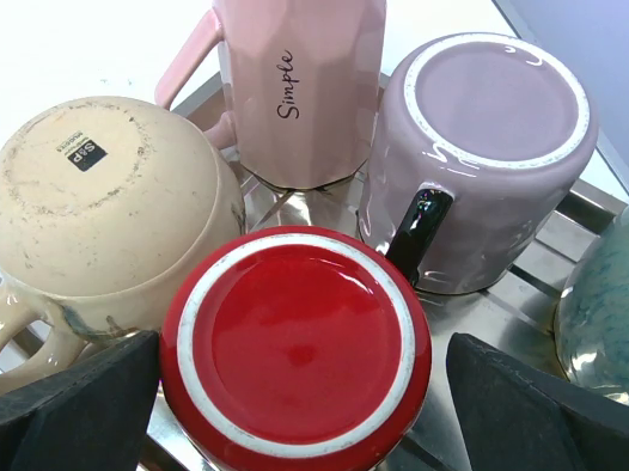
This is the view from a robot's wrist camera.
Input: Sweeping upward from the bottom border of the picture, would the black handle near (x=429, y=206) be reached before the base-up red mug near (x=297, y=341)?
Output: No
Input: If the arm drove the camera straight at either of the pink mug near (x=299, y=59) or the base-up red mug near (x=297, y=341) at the same speed, which would leave less time to stop before impact?
Output: The base-up red mug
Input: If the gripper traveled in a straight line from the camera to each object, which trip would be longer, the base-up red mug near (x=297, y=341) or the pink mug near (x=299, y=59)?
Output: The pink mug
Input: From the camera's view, which side of the black handle should I push, right or left, to slide it toward the tan mug near (x=110, y=196)?
Output: Right
Input: In a mirror-image copy of this photo, is the black handle to the left or right of the pink mug near (x=299, y=59)?
Output: Left
Input: Which way, left or right in the image, would the base-up red mug near (x=297, y=341) be shoved if the tan mug near (x=110, y=196) were pushed straight into it?
Output: Right
